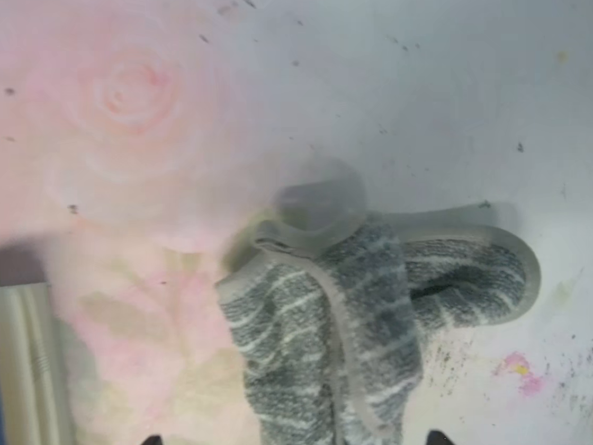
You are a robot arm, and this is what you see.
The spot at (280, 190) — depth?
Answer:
approx. 18.0 cm
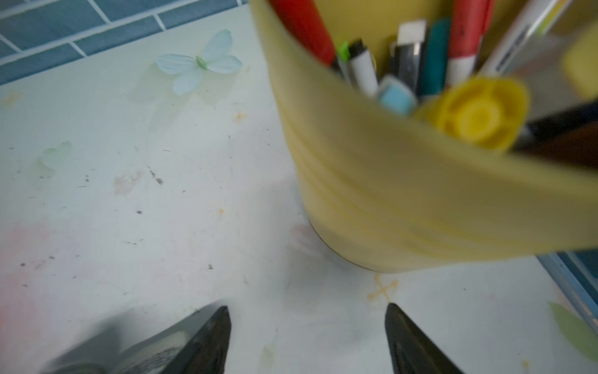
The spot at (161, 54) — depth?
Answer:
approx. 28.4 cm
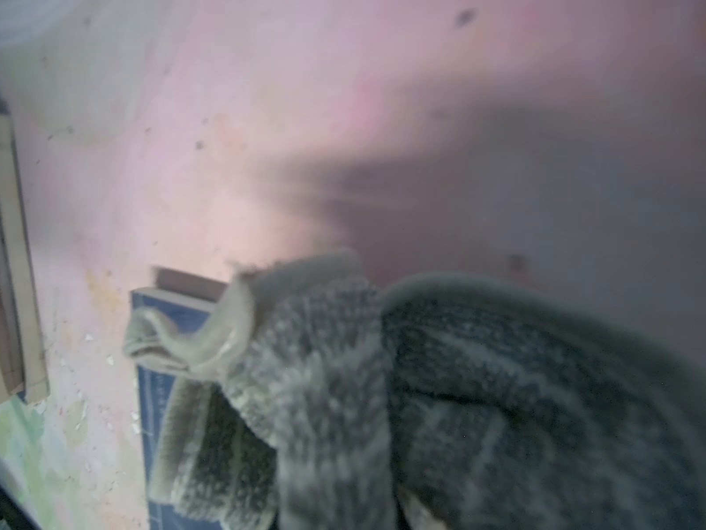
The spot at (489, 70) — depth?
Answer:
approx. 7.4 cm
